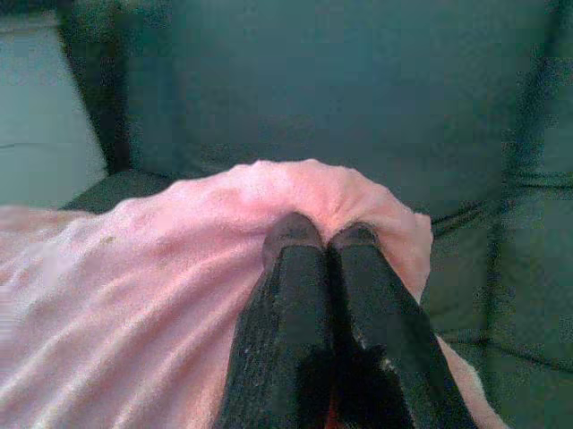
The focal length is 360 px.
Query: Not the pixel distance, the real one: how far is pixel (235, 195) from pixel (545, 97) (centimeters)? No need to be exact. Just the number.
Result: 49
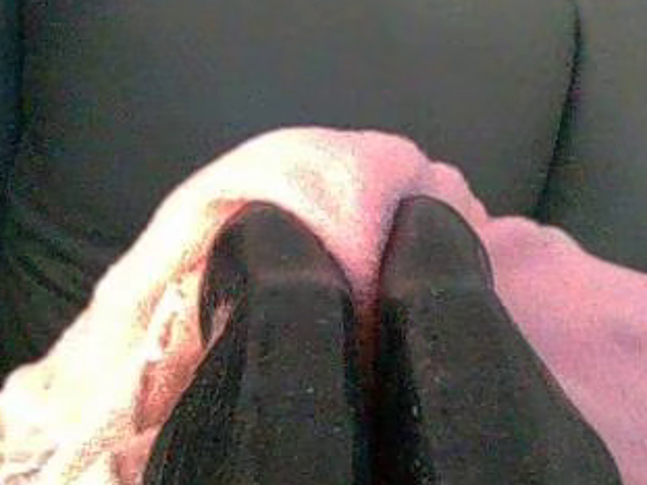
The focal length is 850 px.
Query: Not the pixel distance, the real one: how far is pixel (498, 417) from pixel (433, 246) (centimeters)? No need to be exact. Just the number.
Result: 3
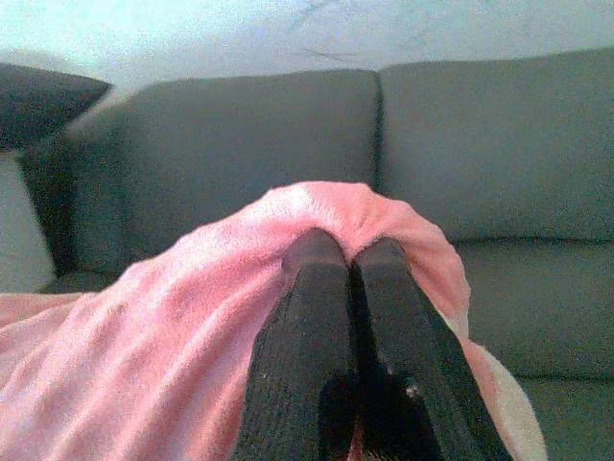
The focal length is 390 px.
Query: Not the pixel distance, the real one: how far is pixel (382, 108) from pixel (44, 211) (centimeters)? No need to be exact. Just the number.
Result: 74
